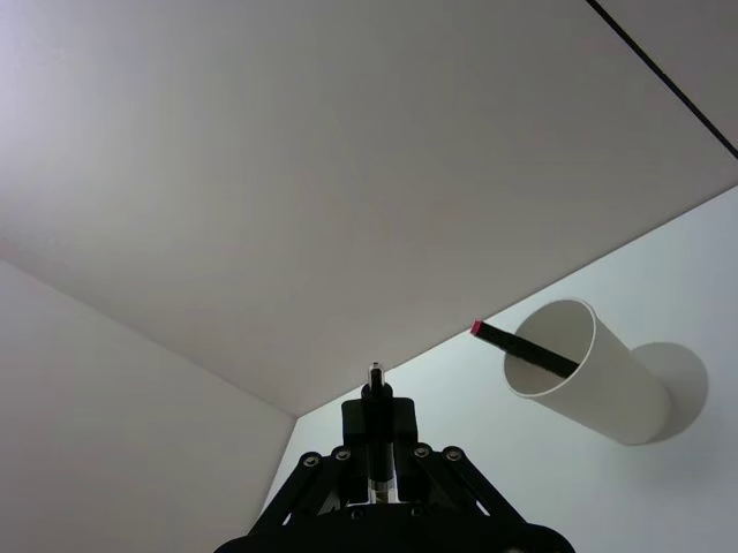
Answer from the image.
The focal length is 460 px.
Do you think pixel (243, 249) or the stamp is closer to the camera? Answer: I can't tell, because I don't see any stamp.
Where in the image can you see the red-tipped black pen? Answer: (522, 348)
does pixel (80, 502) exceed 120 centimeters in distance from the camera
Reply YES or NO. Answer: NO
Pixel (390, 369) and pixel (608, 209): distance, in cm? Answer: 45.4 centimeters
